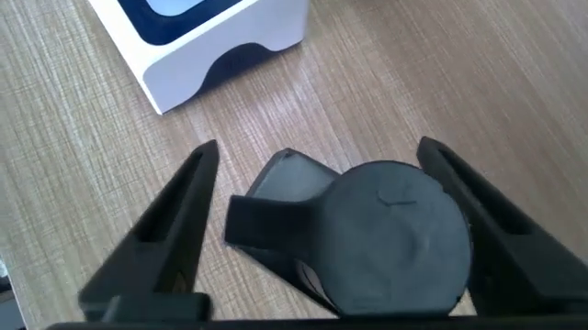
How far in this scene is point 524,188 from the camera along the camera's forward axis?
0.201 meters

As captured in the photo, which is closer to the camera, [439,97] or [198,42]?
[198,42]

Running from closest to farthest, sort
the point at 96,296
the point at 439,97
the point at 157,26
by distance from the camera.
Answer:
1. the point at 96,296
2. the point at 157,26
3. the point at 439,97

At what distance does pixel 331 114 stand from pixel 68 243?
17.3 cm

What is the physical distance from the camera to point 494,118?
0.209 meters

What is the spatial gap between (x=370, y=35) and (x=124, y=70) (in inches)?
6.53

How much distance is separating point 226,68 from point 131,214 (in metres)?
0.104

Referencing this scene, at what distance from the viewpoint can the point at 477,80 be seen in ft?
0.698

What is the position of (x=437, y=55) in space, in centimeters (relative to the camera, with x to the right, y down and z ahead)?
(10.2, -7.7, 21.4)

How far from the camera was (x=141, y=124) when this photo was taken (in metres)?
0.185

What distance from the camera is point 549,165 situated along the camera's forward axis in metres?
0.206

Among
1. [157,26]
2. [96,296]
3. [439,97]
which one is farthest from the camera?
[439,97]

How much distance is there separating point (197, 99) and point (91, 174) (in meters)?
0.077

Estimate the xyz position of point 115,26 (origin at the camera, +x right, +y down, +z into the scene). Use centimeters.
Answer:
(-8.7, -6.7, 14.6)

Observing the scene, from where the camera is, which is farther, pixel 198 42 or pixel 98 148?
pixel 98 148

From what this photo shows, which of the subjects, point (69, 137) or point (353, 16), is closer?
point (69, 137)

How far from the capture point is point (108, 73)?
0.188m

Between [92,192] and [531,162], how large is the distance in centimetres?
28.3

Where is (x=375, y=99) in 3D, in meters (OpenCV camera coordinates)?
(0.055, -0.043, 0.203)

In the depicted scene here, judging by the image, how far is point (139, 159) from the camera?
0.593ft

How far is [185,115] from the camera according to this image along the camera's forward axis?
0.188 metres

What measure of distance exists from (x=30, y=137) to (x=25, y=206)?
4.1 centimetres

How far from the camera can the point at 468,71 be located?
0.700ft
